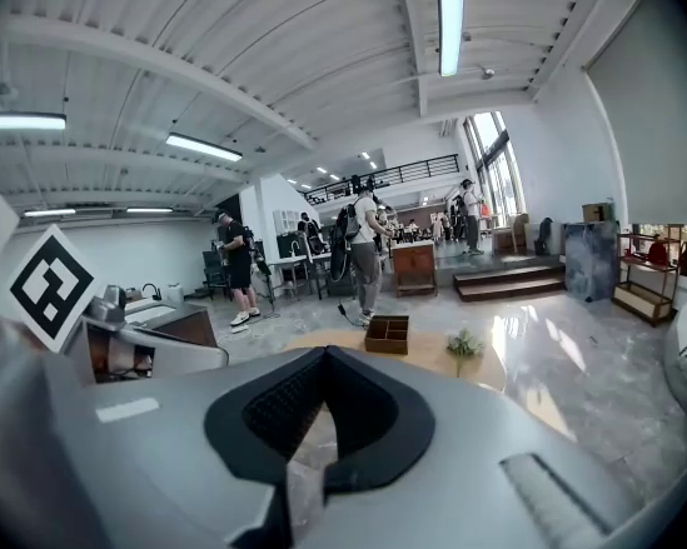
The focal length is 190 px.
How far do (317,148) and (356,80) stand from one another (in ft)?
4.787

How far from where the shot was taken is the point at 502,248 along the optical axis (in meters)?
3.062

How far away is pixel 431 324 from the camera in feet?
5.980

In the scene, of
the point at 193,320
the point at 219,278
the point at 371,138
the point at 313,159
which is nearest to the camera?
the point at 193,320

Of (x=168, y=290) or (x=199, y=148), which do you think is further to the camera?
(x=168, y=290)

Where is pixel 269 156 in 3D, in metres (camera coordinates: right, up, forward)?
(-1.422, 2.286, 3.074)

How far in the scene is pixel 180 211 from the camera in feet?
13.787

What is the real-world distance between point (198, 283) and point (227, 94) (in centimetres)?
543.6

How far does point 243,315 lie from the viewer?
8.606ft

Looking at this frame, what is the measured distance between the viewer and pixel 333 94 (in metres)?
1.734

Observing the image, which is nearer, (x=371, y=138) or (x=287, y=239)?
(x=371, y=138)

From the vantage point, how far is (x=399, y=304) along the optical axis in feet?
8.219

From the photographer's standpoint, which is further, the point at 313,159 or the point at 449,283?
the point at 313,159

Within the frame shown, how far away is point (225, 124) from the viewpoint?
1.799m

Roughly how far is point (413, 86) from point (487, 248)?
11.239 ft

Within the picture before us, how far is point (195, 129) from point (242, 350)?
293.6cm

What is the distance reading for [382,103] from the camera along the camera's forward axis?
2009 mm

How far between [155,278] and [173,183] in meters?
2.935

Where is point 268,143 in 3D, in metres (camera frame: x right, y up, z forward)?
(-1.248, 2.211, 2.572)

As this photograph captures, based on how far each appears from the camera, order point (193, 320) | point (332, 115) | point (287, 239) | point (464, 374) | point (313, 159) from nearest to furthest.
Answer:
point (464, 374) < point (193, 320) < point (332, 115) < point (313, 159) < point (287, 239)

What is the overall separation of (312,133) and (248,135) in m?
1.047

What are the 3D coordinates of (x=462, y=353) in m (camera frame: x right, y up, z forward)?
(0.478, -0.323, 0.681)

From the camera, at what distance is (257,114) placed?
164.2 cm
